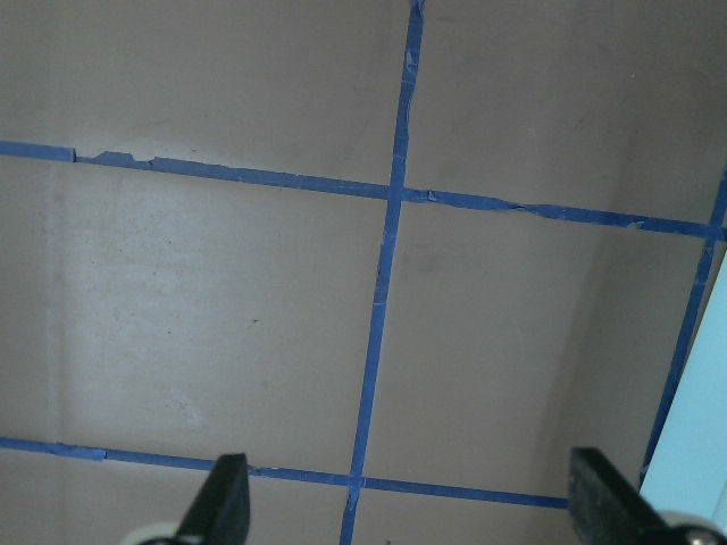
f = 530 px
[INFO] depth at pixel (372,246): 15 inches.
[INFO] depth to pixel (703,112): 14 inches.
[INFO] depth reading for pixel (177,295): 16 inches.
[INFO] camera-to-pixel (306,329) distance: 16 inches.
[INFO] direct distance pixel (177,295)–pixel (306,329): 4 inches.
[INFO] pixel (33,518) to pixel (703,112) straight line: 24 inches.
